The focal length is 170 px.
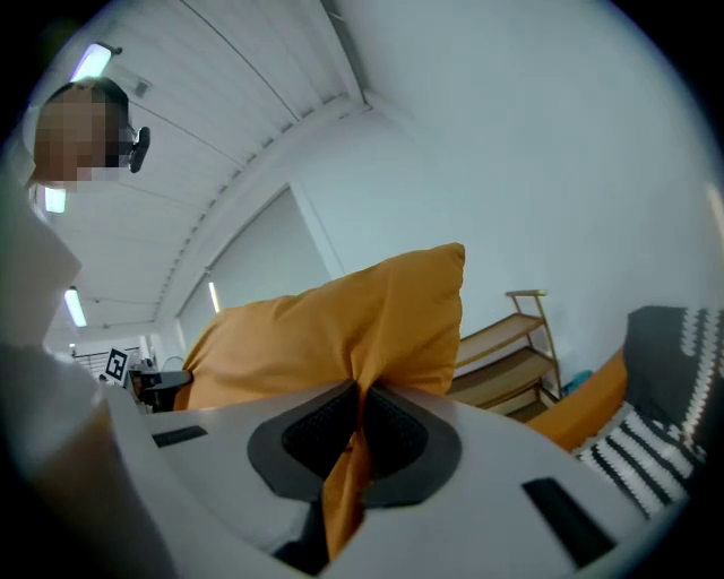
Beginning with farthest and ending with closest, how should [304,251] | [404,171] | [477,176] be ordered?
[304,251], [404,171], [477,176]

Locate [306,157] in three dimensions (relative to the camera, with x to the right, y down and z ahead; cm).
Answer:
(-47.9, -116.9, 122.3)

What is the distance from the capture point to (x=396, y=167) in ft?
3.32

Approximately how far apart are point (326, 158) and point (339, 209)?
515 mm

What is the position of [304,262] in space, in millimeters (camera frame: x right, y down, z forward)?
(-501, -257, 1466)

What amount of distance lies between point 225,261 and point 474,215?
8.544 ft

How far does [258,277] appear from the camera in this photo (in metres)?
1.65

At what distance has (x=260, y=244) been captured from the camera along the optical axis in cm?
162.7

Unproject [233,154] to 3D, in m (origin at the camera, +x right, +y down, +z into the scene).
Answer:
(-1.313, -1.419, 1.221)

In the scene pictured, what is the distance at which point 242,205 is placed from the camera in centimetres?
156.2

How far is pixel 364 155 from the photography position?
1.07m

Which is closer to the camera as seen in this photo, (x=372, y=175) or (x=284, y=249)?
(x=372, y=175)

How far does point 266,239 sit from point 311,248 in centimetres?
59.7

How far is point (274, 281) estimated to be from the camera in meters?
1.58

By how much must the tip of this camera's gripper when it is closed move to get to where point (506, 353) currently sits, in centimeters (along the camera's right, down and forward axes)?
(81.0, 28.9, 63.7)

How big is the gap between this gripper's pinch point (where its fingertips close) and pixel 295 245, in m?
1.58

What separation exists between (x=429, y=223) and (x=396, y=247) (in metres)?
0.25

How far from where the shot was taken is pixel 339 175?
1.13 m

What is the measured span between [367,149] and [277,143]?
0.99 meters

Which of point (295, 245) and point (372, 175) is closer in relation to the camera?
point (372, 175)

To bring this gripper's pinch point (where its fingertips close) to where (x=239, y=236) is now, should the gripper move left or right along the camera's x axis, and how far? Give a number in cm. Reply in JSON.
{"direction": "left", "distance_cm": 145.2}

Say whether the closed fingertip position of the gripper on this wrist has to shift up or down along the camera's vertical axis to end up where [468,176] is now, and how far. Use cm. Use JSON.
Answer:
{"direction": "up", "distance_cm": 75.2}

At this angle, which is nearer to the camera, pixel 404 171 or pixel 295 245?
pixel 404 171

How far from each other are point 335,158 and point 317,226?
1.926ft

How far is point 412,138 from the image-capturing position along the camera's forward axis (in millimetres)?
951

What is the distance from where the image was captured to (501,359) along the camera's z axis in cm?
75.0

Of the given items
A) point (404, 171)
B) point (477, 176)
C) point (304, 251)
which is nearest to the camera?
point (477, 176)
